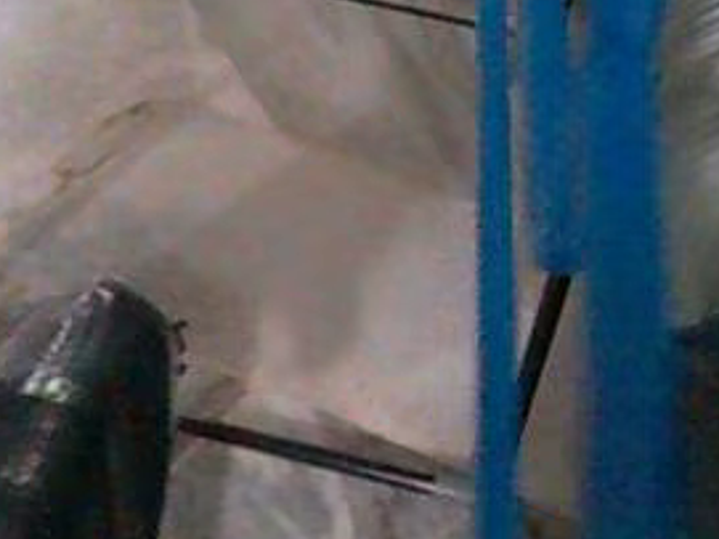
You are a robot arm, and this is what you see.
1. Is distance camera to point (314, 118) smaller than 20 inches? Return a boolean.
False
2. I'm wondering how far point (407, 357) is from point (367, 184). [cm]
20
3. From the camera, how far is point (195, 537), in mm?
857
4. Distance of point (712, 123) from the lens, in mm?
585
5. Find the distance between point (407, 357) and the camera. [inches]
37
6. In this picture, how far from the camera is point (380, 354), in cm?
95
